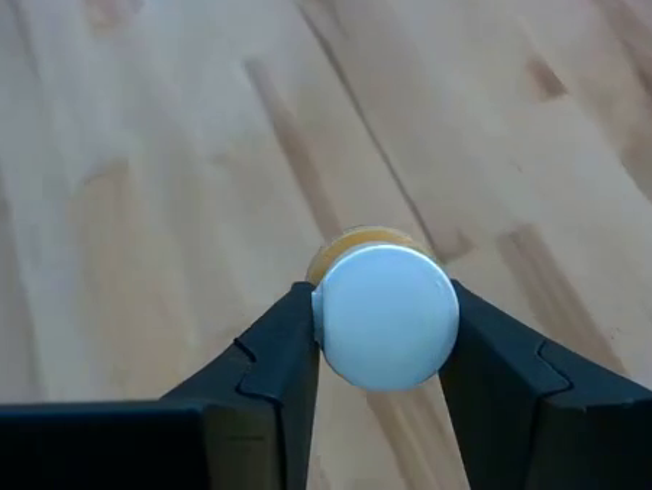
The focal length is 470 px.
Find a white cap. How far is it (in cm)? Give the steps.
Location: (383, 299)
Endpoints: (386, 244), (386, 389)
Apparent size = 389 - 244 = 145 px
True size ~ 2.6 cm
Distance from the camera = focal length * true size / apparent size = 470 * 2.6 / 145 = 8.4 cm
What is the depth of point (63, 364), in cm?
25.9
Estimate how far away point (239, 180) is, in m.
0.252
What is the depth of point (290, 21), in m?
0.265
